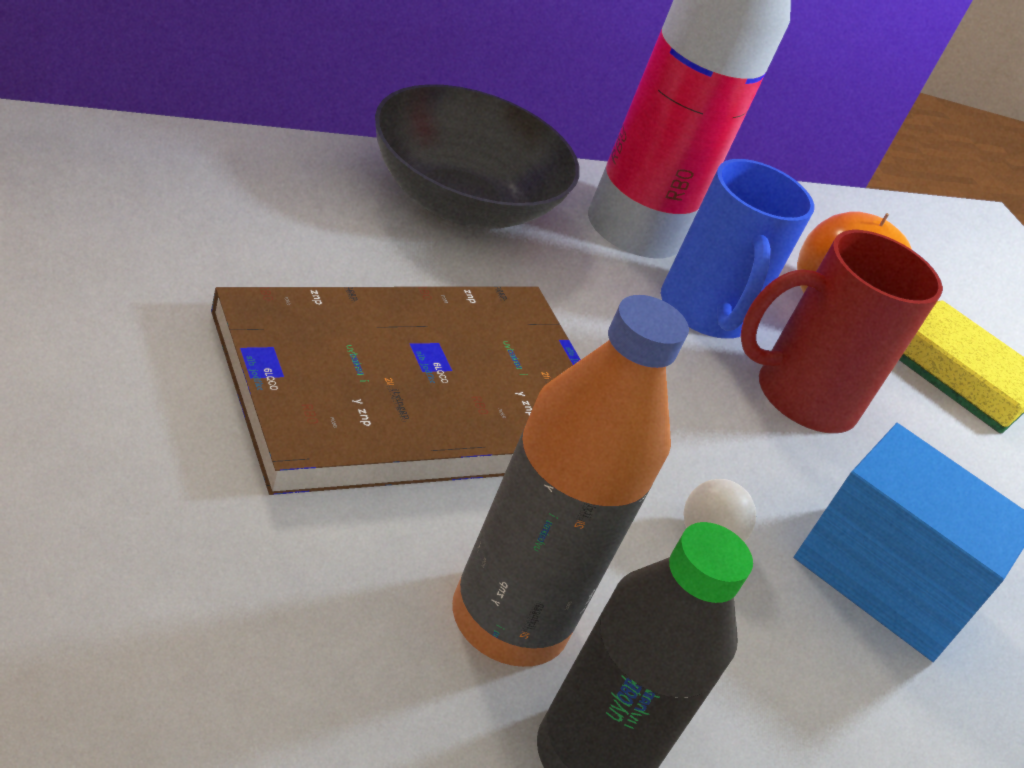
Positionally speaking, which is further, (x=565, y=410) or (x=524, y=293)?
(x=524, y=293)

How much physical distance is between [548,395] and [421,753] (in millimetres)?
168

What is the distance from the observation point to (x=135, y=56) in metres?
1.019

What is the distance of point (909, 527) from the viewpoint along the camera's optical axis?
66.6cm

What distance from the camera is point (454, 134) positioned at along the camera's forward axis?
3.037ft

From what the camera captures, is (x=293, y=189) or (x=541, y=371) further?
(x=293, y=189)

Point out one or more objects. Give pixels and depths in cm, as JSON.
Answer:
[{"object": "sponge", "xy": [969, 366], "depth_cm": 88.1}, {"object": "mug", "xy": [736, 245], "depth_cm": 81.7}]

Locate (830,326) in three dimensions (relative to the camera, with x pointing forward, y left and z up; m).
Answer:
(0.776, -0.197, 0.036)

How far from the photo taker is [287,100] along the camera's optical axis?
3.568 ft

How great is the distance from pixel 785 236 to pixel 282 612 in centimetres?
41.6

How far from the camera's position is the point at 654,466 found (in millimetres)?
528

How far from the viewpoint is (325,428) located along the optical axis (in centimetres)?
65.7

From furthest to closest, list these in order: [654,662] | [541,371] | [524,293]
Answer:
[524,293], [541,371], [654,662]

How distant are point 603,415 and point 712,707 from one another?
0.633 feet

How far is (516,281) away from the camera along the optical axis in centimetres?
84.2

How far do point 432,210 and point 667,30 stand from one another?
19.6 cm

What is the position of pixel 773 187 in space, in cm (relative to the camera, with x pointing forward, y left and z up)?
(85.7, -17.8, 13.4)

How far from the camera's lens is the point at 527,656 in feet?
1.966
